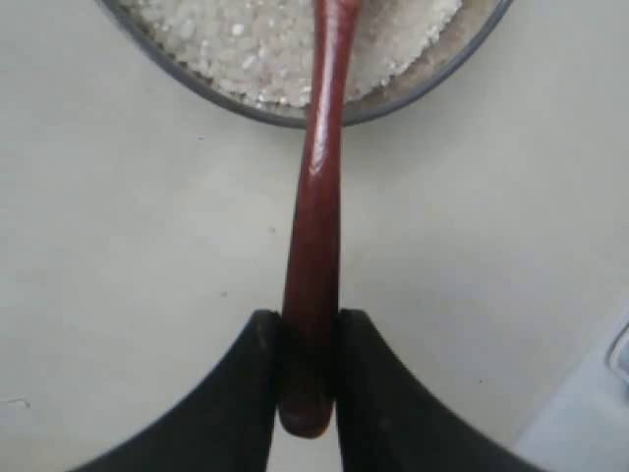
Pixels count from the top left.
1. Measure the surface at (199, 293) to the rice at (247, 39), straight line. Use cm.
approximately 13.0 cm
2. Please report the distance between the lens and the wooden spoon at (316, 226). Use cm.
approximately 10.8 cm
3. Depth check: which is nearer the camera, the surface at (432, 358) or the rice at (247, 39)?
the rice at (247, 39)
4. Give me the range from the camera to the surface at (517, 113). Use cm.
approximately 27.1 cm
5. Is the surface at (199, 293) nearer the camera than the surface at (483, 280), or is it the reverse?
the surface at (199, 293)
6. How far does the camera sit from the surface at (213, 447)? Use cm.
approximately 6.3 cm
